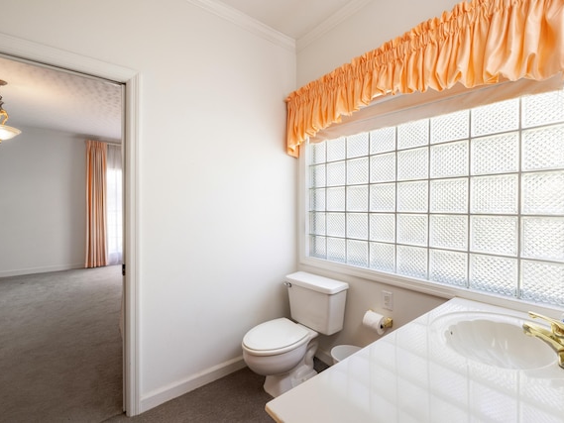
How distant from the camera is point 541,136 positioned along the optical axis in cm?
116

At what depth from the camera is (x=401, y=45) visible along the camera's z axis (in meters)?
1.40

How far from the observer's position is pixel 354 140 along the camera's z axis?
1884 mm

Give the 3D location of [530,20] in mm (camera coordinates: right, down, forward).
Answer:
(965, -743, 1011)

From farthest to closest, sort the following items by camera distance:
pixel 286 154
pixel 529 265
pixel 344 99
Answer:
pixel 286 154 > pixel 344 99 > pixel 529 265

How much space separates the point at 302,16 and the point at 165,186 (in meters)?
1.57

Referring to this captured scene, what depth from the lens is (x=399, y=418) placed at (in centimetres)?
57

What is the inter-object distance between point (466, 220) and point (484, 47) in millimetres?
801

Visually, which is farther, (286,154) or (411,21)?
(286,154)

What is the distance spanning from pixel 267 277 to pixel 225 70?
5.18 ft

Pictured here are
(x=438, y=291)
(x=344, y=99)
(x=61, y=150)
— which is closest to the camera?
(x=438, y=291)

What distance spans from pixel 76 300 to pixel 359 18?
4269mm

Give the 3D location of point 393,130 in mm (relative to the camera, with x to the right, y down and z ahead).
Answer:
(709, -520, 1664)

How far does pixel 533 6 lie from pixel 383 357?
1424 millimetres

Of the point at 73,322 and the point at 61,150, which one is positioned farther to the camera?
the point at 61,150

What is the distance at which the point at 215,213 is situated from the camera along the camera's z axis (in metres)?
1.82

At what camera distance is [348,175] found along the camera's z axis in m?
1.93

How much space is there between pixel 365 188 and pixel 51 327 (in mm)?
3305

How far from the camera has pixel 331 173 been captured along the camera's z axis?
2051 millimetres

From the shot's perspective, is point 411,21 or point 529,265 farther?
point 411,21

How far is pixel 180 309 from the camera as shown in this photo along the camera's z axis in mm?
1691

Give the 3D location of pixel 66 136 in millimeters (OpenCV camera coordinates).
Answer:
(-3851, -1351, 4651)

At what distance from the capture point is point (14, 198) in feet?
13.9
